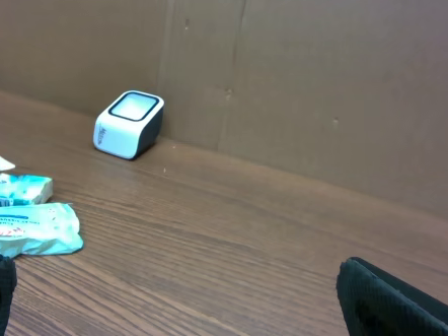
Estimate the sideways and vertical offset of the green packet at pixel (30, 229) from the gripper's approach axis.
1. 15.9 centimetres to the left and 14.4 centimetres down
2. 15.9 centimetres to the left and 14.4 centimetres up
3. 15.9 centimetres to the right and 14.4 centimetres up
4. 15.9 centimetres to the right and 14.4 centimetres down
1
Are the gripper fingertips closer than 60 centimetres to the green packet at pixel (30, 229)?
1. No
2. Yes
2
